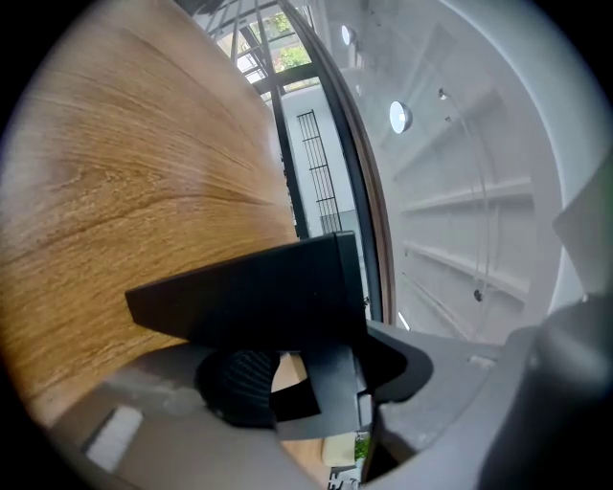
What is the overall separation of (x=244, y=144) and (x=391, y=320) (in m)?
0.590

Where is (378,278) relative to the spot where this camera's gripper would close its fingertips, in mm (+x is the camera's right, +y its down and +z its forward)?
(201, 42, 300)

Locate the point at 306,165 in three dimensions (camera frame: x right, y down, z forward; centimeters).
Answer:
(-12.7, -349.9, 560.2)

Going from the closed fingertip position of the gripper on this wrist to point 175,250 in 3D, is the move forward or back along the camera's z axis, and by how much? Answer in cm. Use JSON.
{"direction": "back", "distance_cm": 2.8}

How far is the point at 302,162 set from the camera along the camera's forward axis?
18.245ft

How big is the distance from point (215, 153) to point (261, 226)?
0.112 meters

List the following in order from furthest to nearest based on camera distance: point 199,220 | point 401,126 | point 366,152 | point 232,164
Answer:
point 401,126, point 366,152, point 232,164, point 199,220

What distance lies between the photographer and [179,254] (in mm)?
85

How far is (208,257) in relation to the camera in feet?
0.360

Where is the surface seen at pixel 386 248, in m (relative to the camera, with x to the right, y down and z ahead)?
(0.221, 0.002, 0.389)

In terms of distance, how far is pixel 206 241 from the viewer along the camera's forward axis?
111mm

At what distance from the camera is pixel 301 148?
17.753 ft

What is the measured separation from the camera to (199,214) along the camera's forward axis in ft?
0.349

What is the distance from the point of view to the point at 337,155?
528.5 cm

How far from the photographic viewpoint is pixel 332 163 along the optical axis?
5402mm

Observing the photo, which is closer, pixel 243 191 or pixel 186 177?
pixel 186 177

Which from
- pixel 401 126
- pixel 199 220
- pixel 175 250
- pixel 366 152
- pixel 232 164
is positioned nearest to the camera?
pixel 175 250

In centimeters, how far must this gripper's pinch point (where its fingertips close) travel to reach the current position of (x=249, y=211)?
15.1

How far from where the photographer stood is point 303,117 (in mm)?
5077

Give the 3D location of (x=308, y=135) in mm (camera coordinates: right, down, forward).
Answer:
(-47, -4818, 5263)

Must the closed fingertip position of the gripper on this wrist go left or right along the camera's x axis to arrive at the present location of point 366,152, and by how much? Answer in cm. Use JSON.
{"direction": "right", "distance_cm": 15.4}

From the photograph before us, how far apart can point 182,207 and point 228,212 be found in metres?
0.054

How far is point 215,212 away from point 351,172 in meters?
0.384

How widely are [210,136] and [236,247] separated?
130 mm

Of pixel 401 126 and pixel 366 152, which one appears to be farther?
pixel 401 126

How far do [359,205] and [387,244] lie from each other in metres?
0.139
